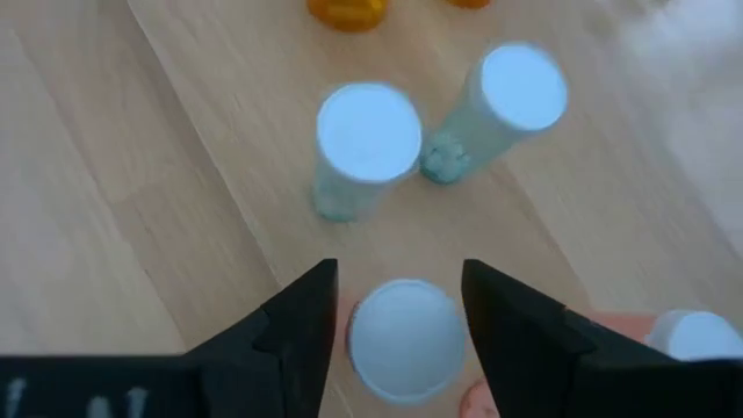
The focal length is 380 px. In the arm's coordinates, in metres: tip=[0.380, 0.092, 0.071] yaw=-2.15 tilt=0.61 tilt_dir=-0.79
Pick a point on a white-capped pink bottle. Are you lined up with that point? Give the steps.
White-capped pink bottle: at (404, 340)
Going straight down, the gripper lands at: (382, 278)
Offset right in the picture ~ -0.007 m (measured parallel to the ground, though from here the point appears right of the landing spot)
Offset up in the picture ~ -0.017 m
Picture right, in the arm's axes = (cos(yaw), sin(yaw)) = (cos(-2.15), sin(-2.15)) = (-0.547, -0.837)
Picture up, in the arm's axes = (-sin(yaw), cos(yaw)) = (0.837, -0.547)
Move = offset right * picture right + offset up * picture up = -0.007 * (-0.547, -0.837) + (-0.017) * (0.837, -0.547) = (-0.010, 0.015) m
Goal = tip + move = (0.380, 0.092) + (-0.010, 0.015) = (0.370, 0.107) m
Distance to move = sqrt((-0.010)**2 + 0.015**2) = 0.018 m
Lined up (within 0.02 m)? 0.018 < 0.02, so yes
